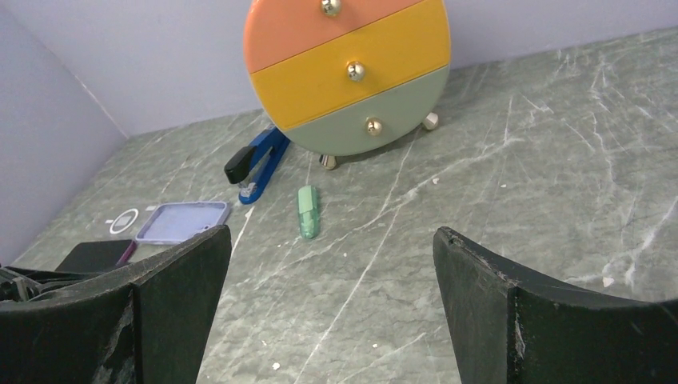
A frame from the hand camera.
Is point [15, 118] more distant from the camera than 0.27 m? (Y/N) Y
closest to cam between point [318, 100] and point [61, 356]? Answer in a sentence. The nearer to the camera, of point [318, 100] and point [61, 356], is point [61, 356].
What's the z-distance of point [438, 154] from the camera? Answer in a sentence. Point [438, 154] appears at a camera distance of 0.45 m.
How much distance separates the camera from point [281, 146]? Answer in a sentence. The distance between the camera and point [281, 146] comes out to 0.57 m.
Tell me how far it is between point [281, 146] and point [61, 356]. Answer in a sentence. From point [281, 146] to point [61, 356] it is 0.52 m.
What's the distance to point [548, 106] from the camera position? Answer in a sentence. The camera sees point [548, 106] at a depth of 0.44 m.
